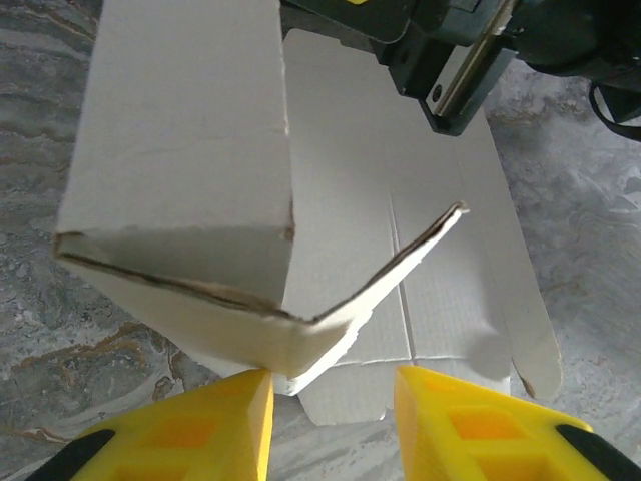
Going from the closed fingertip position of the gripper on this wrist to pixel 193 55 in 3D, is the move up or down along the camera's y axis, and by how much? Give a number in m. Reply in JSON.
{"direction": "up", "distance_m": 0.067}

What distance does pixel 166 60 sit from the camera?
66mm

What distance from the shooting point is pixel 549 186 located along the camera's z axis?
0.295m

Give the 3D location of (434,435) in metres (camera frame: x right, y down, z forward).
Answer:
(0.017, 0.030, 0.061)

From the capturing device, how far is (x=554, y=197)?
0.958ft

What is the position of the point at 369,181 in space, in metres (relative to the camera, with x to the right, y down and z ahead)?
(0.026, -0.036, 0.237)

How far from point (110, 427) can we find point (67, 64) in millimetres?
207

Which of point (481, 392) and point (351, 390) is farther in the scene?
point (351, 390)

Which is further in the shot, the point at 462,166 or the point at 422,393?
the point at 462,166

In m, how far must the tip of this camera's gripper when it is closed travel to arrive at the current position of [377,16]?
0.099

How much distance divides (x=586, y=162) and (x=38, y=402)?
1.286ft

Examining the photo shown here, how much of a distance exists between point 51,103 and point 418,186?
0.204 meters

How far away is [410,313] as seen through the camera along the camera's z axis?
210mm

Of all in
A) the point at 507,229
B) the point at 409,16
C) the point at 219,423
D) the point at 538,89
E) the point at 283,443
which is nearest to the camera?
the point at 219,423

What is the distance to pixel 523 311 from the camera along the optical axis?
0.237 metres

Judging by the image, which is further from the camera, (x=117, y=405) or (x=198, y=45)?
(x=117, y=405)

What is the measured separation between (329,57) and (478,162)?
0.420ft

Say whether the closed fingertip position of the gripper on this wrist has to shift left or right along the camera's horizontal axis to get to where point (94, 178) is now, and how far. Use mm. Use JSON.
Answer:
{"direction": "left", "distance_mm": 35}

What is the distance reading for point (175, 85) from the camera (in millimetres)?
65

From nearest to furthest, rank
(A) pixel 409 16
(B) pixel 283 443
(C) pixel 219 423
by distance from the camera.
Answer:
(C) pixel 219 423, (A) pixel 409 16, (B) pixel 283 443

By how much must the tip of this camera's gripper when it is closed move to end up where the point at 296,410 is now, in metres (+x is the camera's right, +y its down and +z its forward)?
(-0.014, 0.039, 0.078)

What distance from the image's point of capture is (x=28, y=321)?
0.495ft

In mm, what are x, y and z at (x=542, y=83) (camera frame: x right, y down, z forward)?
(197, -143, 353)

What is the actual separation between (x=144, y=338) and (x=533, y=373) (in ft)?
0.671

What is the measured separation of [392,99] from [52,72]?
0.201 m

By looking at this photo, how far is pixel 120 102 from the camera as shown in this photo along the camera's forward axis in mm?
63

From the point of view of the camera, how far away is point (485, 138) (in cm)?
29.2
